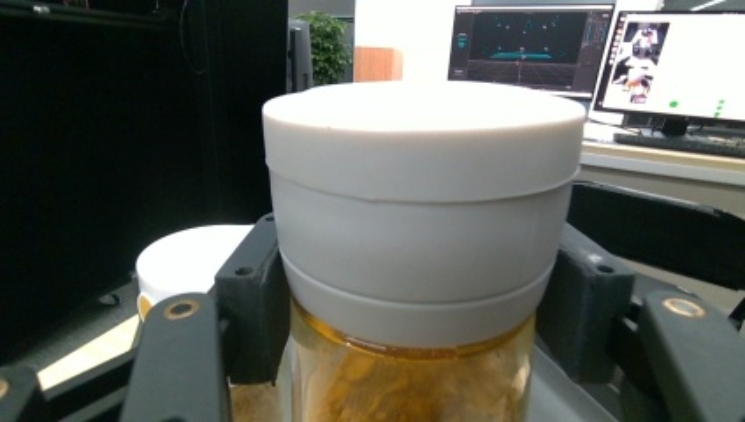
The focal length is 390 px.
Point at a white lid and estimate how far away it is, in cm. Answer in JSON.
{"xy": [357, 127], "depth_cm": 5.6}
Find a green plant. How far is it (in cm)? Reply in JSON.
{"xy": [329, 48], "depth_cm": 384.4}
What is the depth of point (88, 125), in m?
1.181
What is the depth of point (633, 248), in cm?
79.3
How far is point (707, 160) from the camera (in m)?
1.190
